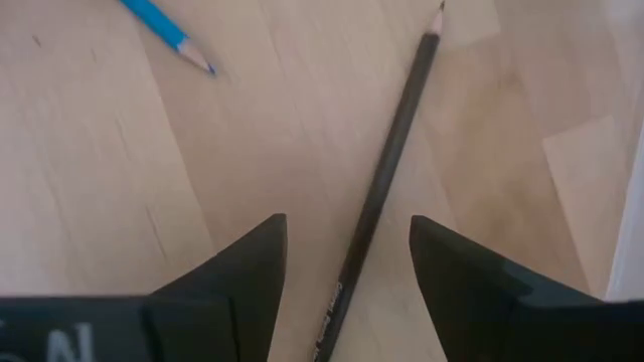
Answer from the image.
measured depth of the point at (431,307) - 3.6 inches
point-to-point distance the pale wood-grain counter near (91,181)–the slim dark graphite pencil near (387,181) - 4.4 inches
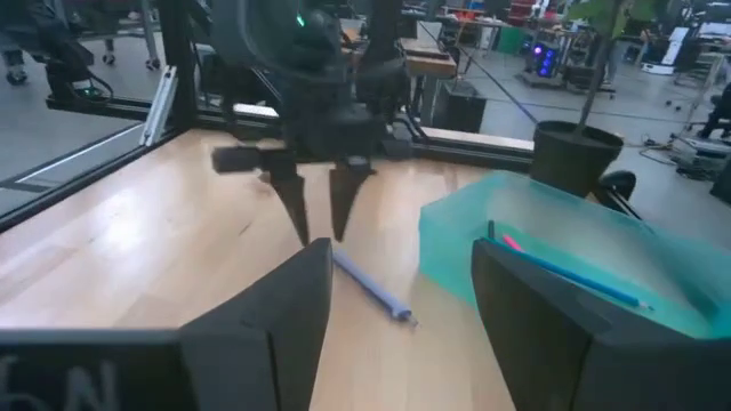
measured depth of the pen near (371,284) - 13.9 inches
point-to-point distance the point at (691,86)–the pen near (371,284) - 223.4 inches
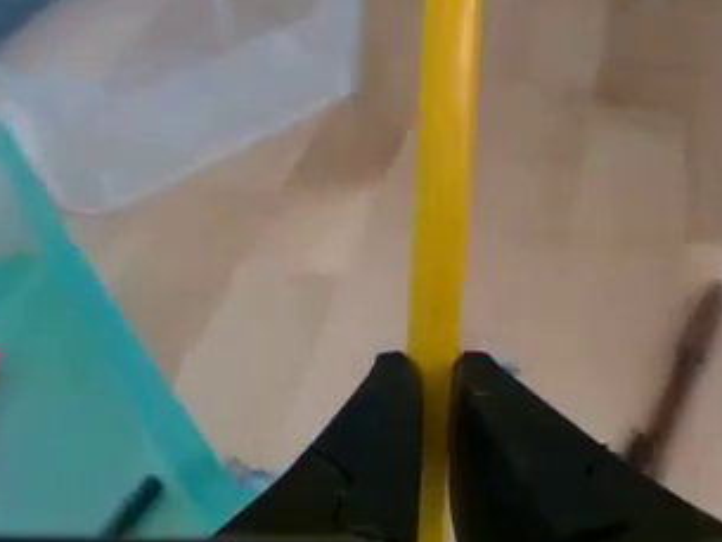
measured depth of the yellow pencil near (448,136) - 3.6 inches
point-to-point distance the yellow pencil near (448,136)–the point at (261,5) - 17.2 inches
